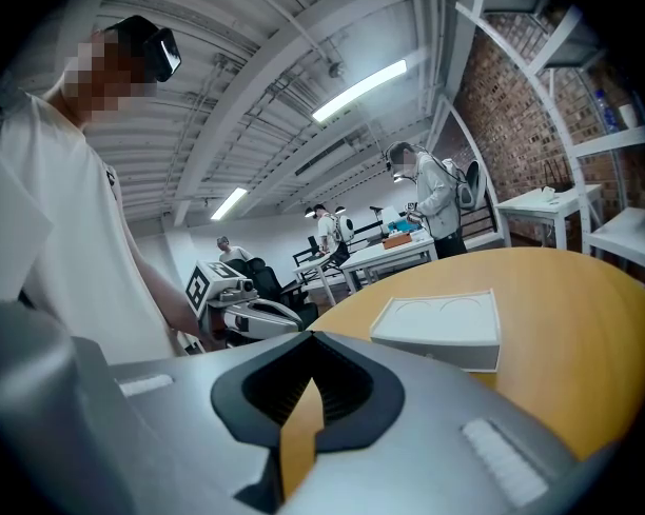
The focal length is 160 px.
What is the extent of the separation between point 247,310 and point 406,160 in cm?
172.6

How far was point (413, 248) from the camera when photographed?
123.2cm

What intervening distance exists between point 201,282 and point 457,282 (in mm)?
731

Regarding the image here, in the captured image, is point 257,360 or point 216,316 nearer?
point 257,360

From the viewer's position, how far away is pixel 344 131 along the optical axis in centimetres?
339.7

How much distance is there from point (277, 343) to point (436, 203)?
141.5 centimetres

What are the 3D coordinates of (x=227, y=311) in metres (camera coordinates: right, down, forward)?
(-0.127, 0.072, 0.188)

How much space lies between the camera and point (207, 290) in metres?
0.198

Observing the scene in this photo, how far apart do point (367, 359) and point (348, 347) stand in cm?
1.6

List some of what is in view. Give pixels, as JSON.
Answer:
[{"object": "white box", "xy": [444, 325]}]

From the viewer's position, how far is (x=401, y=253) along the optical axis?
1.323 m

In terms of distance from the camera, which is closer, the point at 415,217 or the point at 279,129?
the point at 415,217

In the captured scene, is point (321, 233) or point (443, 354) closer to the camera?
point (443, 354)

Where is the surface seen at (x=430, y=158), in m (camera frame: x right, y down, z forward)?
(0.899, -0.820, 1.058)

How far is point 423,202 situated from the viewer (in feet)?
3.787

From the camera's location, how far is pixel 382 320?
371 millimetres

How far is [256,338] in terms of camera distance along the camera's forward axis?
18.1 cm

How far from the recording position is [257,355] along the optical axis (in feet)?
0.232
